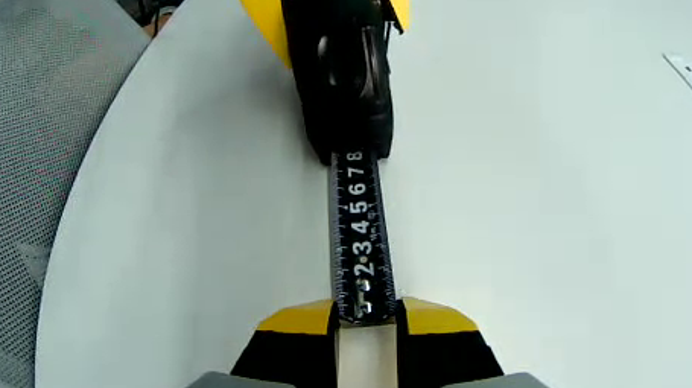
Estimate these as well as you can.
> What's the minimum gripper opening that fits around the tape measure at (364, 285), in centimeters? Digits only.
2.2
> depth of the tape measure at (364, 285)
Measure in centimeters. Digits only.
11.3
